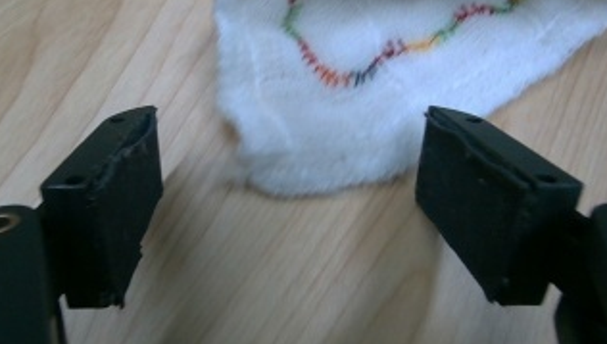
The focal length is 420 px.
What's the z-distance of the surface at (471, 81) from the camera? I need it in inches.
4.7 in
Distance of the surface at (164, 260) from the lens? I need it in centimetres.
9.6 cm
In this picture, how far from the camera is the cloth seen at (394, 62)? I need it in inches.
4.7 in
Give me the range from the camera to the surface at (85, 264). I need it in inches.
2.6 in
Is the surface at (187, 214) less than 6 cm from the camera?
no
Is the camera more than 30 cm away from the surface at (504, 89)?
no
